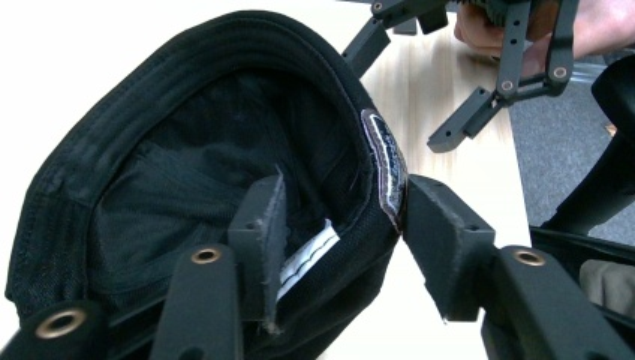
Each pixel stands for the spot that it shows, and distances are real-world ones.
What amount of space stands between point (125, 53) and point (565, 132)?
1.29 meters

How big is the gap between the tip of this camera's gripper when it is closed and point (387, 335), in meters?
0.11

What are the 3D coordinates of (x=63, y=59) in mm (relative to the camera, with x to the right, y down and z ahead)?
(-220, -105, 280)

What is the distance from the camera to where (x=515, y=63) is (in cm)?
16.5

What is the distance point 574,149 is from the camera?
3.476ft

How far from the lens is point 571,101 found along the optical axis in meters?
1.15

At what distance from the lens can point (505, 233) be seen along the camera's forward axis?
21.0cm

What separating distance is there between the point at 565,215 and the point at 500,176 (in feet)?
1.00

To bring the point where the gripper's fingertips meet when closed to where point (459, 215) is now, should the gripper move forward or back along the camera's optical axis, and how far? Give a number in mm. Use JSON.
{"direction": "back", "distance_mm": 38}

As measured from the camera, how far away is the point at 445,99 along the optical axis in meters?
0.26

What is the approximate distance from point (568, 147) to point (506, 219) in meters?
1.10

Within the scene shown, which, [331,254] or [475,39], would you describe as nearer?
[331,254]

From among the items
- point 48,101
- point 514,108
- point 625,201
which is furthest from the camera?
point 514,108

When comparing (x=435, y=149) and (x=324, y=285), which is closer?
(x=324, y=285)

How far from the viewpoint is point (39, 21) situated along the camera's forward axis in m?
0.30

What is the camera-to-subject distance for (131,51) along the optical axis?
284mm

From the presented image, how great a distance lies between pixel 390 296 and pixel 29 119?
295 mm

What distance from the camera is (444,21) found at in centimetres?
21.9

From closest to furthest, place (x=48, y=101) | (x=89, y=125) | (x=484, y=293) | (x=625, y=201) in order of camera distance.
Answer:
(x=484, y=293)
(x=89, y=125)
(x=48, y=101)
(x=625, y=201)

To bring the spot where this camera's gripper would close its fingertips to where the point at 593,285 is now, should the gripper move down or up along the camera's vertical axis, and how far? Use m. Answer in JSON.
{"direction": "down", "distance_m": 0.096}

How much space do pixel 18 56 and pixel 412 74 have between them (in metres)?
0.34

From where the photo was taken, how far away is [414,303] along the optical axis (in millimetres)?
189

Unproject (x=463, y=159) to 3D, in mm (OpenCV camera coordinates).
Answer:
(106, -15, 237)

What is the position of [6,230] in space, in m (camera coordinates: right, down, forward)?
(-0.199, 0.032, 0.207)

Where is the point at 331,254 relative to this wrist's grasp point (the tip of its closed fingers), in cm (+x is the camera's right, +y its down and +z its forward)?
(-0.5, 1.5, -1.3)

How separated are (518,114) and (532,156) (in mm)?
170

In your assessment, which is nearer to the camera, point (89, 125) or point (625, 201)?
point (89, 125)
